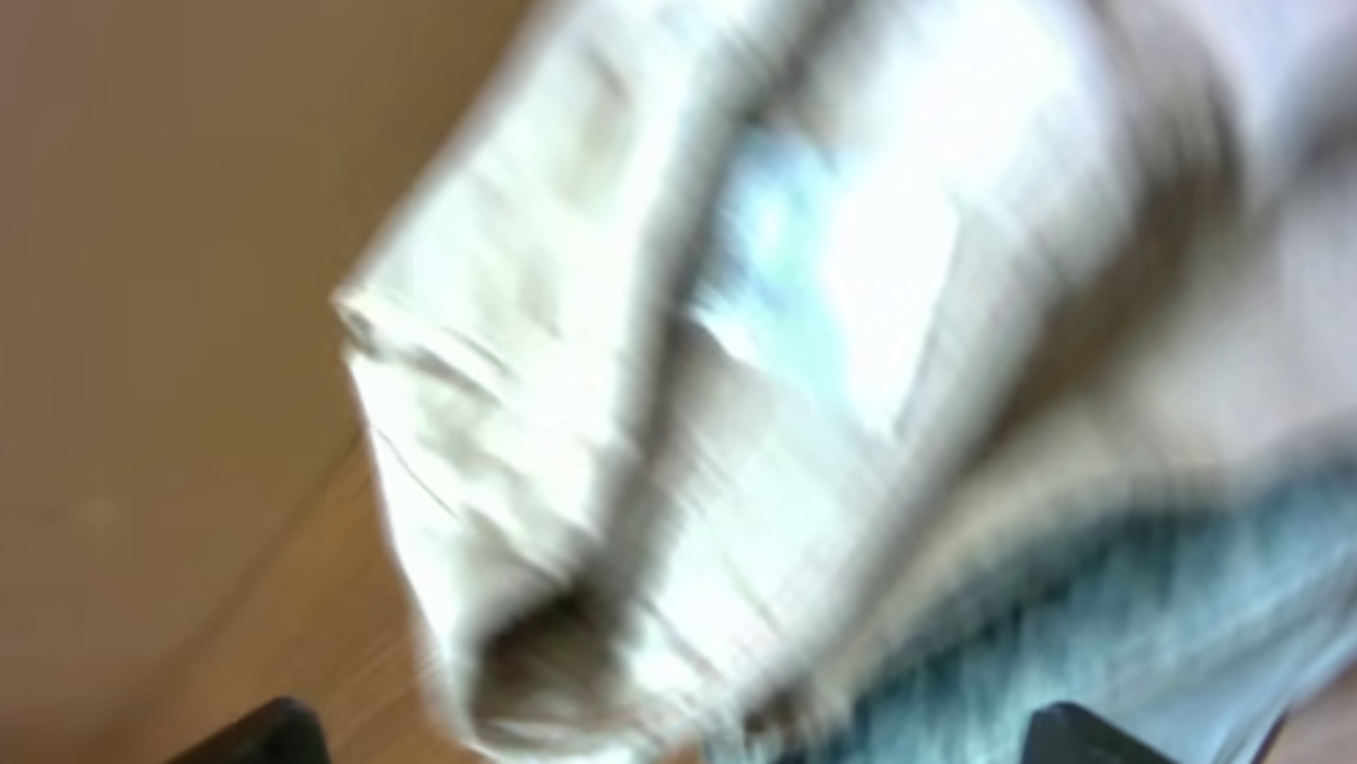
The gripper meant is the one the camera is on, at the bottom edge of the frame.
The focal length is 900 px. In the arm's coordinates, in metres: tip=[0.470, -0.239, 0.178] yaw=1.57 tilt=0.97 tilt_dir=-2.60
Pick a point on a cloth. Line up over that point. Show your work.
Cloth: at (1300, 605)
Spot straight below the gripper: (1097, 755)
Gap right in the picture ≈ 0.051 m
Gap up in the picture ≈ 0.032 m
Picture right, in the arm's axes = (cos(yaw), sin(yaw)) = (cos(1.57), sin(1.57)) = (0.001, 1.000)
Picture up, in the arm's axes = (-sin(yaw), cos(yaw)) = (-1.000, 0.001)
Move = gap right × picture right + gap up × picture up = 0.051 × (0.001, 1.000) + 0.032 × (-1.000, 0.001) = (-0.032, 0.051) m
New position = tip + move = (0.470, -0.239) + (-0.032, 0.051) = (0.438, -0.188) m
Length of the move = √((-0.032)² + 0.051²) = 0.060 m
Already lined up (within 0.02 m)? 0.060 ≥ 0.02, so no
